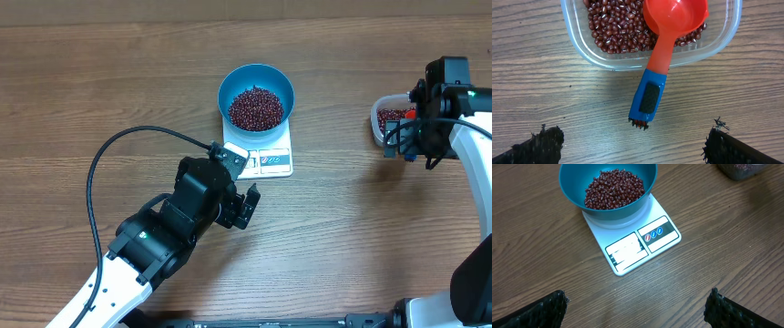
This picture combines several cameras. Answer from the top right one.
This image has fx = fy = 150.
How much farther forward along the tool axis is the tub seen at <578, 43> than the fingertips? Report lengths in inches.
2.4 inches
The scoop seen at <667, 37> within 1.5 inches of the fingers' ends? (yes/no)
No
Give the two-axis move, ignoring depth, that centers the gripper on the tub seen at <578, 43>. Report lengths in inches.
2.0 inches left and 1.9 inches up
